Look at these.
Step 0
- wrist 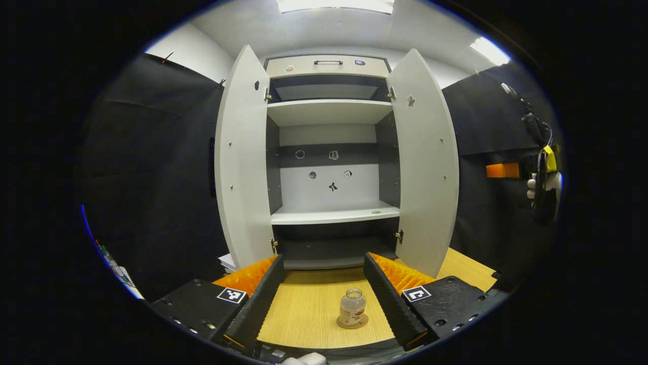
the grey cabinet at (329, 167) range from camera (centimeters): 74.5
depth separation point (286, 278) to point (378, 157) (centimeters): 18.2
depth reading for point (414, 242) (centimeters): 40.6
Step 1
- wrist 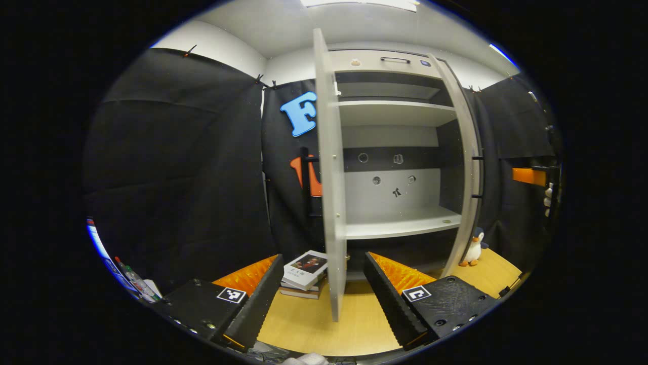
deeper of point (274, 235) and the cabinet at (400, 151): point (274, 235)
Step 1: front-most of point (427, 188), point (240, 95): point (427, 188)
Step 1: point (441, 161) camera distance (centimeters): 59.8
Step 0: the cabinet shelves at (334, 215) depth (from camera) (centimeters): 53.6
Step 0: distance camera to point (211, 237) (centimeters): 86.9
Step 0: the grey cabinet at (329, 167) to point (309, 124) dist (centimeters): 25.4
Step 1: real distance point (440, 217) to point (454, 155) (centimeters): 29.3
